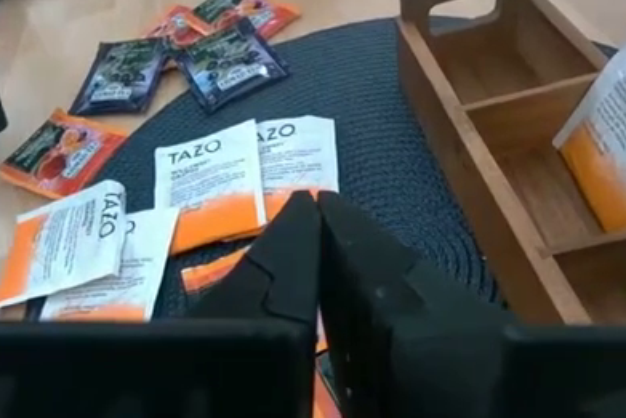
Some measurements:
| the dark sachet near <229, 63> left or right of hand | left |
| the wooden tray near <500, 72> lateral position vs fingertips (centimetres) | right by 12.3 |
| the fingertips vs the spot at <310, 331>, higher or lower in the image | higher |
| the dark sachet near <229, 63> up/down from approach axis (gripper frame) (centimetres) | down by 2.6 |
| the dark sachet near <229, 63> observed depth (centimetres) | 37.4 |
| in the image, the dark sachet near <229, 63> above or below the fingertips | above |
